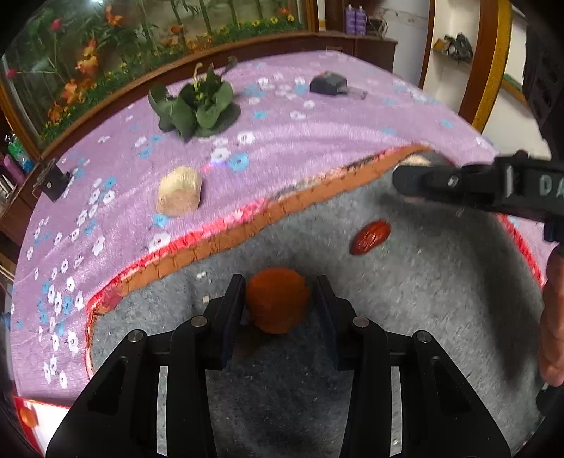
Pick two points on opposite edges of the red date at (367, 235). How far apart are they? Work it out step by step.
Actual size ≈ 1.5 cm
Edge pixels: (362, 227), (375, 247)
Apparent size = √((375 - 362)² + (247 - 227)²) = 24 px
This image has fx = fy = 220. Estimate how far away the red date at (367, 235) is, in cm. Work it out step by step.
Distance from the camera = focal length × actual size / apparent size = 220 × 1.5 / 24 = 13.8 cm
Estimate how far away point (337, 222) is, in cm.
15.3
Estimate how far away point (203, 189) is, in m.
0.193
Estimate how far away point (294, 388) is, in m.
0.100
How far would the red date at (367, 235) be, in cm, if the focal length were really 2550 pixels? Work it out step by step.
Distance from the camera = focal length × actual size / apparent size = 2550 × 1.5 / 24 = 159.4 cm
